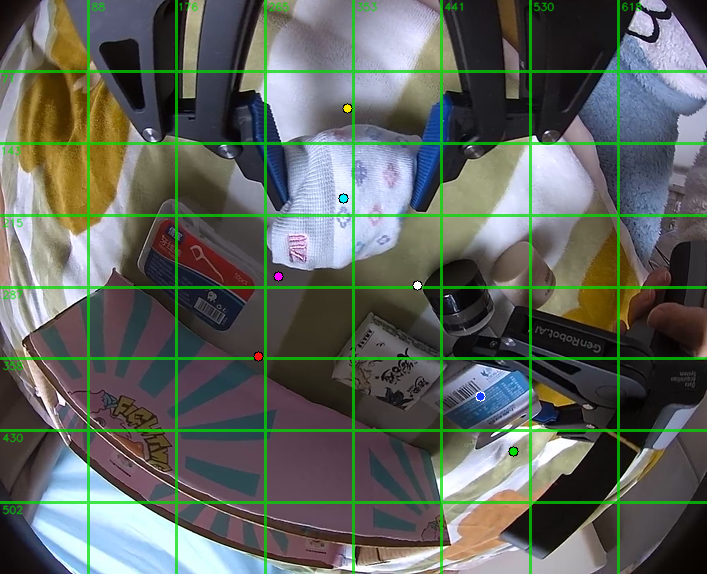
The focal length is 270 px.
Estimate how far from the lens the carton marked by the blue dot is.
6.5 in
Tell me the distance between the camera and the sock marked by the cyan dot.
3.8 in
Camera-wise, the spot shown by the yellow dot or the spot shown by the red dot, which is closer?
The spot shown by the yellow dot
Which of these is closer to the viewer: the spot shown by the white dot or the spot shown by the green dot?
The spot shown by the white dot
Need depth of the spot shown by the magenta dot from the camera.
6.1 in
